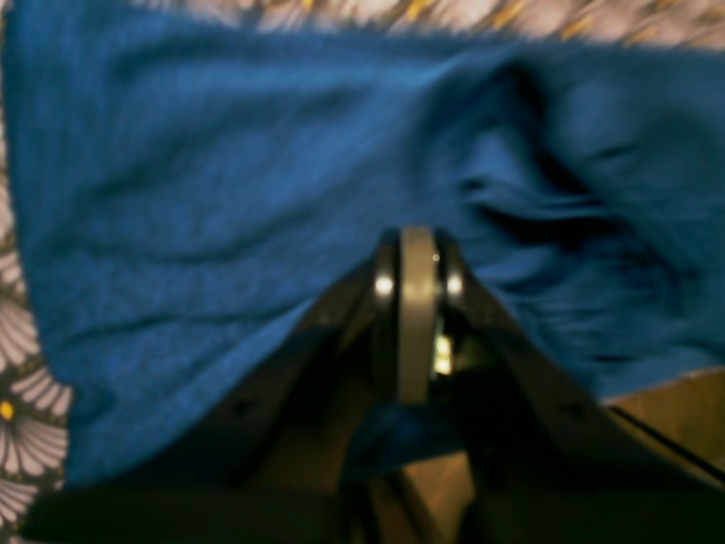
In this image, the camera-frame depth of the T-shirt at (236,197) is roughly 13.0 cm.
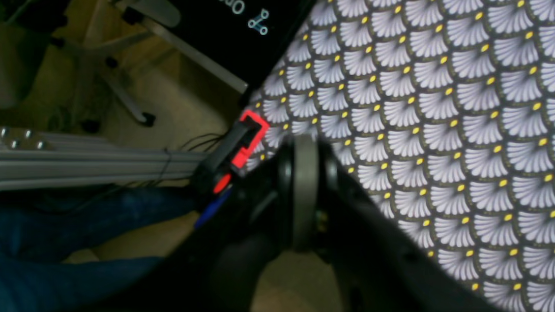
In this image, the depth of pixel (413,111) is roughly 23.0 cm.
